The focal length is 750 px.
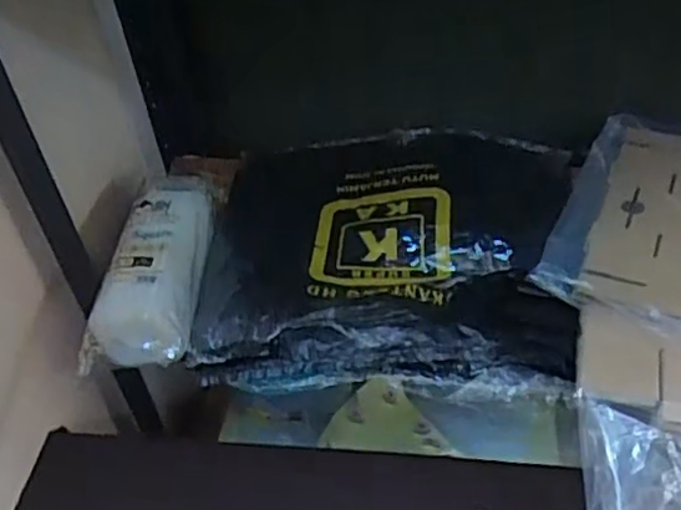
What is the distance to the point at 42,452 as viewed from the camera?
788mm

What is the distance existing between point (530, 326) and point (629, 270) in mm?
112

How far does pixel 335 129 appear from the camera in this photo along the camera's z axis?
90.8cm

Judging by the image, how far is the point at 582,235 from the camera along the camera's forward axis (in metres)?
0.76

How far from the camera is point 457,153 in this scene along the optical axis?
0.92 m

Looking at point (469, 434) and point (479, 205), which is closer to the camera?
point (479, 205)

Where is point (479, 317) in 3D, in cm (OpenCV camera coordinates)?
(13.7, 6.2, 73.3)

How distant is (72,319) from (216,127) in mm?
291

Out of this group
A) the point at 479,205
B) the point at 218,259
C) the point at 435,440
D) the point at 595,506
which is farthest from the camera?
the point at 435,440

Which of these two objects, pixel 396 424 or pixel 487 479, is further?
pixel 396 424

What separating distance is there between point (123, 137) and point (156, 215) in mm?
145

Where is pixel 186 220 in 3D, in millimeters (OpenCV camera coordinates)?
(-163, -36, 804)

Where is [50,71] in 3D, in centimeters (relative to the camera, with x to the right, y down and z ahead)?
(-30.1, -19.1, 79.3)

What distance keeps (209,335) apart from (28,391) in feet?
0.69

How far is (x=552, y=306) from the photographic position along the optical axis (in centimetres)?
74.2

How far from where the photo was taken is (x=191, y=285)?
29.25 inches

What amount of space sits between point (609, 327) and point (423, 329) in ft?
0.57

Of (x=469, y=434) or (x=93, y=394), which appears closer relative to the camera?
(x=93, y=394)

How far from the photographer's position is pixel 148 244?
0.77 m

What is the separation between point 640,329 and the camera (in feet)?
2.25

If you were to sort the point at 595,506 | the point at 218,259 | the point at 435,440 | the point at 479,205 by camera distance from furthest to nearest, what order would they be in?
the point at 435,440, the point at 479,205, the point at 218,259, the point at 595,506

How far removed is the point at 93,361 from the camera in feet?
2.39

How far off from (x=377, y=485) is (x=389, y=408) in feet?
1.18
